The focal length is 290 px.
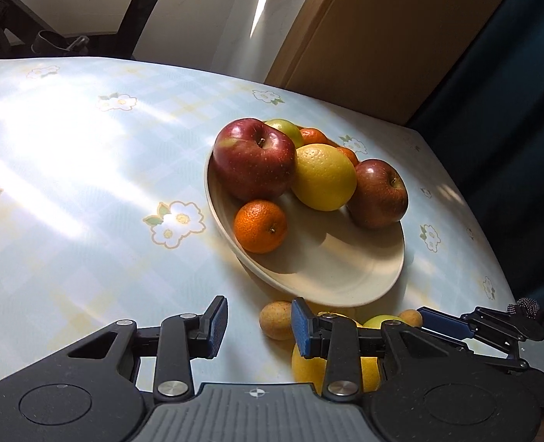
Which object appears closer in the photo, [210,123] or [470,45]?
[210,123]

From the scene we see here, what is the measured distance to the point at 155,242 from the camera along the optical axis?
19.4cm

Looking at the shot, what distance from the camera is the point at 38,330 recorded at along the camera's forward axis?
0.405 feet

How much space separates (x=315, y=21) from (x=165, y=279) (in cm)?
41.4

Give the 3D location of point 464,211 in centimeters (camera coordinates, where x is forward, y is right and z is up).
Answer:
(45.3, 35.8, 2.3)

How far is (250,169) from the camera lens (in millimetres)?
199

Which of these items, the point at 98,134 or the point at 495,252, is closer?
the point at 98,134

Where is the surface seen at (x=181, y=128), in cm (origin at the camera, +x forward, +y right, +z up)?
(27.2, -9.0, 9.5)

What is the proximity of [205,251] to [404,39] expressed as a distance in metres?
0.483

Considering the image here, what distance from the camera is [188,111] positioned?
294 millimetres

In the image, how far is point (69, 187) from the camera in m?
0.186

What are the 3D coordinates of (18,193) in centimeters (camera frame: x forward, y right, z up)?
(16.1, -19.7, 2.5)

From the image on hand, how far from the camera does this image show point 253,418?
1.96 inches

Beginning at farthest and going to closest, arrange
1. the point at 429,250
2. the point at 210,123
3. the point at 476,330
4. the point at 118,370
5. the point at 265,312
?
1. the point at 429,250
2. the point at 210,123
3. the point at 476,330
4. the point at 265,312
5. the point at 118,370

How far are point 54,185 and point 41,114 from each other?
10.7 cm

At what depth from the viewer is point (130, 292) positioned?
166 mm

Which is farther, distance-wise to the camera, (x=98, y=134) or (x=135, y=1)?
(x=135, y=1)

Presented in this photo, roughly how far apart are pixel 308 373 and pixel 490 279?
410mm

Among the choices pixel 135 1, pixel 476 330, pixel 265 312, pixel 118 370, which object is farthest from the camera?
pixel 135 1

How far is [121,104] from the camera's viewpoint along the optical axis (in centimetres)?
26.0

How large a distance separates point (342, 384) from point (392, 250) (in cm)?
22.6

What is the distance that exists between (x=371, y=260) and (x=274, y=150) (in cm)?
14.0

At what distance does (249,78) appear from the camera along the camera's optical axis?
0.601 m
